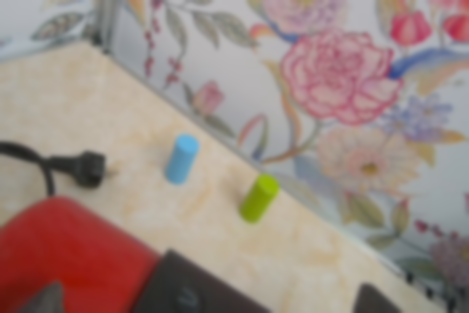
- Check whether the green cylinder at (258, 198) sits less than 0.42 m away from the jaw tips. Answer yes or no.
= yes
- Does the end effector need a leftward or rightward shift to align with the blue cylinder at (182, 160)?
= left
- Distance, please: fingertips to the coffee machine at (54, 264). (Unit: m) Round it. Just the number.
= 0.06
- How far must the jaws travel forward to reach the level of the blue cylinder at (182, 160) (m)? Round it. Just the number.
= 0.27
